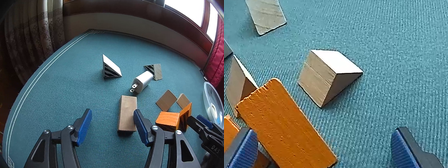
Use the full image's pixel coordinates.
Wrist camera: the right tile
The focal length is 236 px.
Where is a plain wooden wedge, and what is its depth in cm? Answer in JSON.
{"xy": [328, 76], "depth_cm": 15.0}
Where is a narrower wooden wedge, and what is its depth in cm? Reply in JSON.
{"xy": [240, 84], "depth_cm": 15.7}
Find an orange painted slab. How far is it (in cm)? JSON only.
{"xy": [286, 132], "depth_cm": 12.3}
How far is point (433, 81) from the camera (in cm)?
14.5
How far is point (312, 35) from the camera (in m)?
0.201
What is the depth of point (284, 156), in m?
0.122
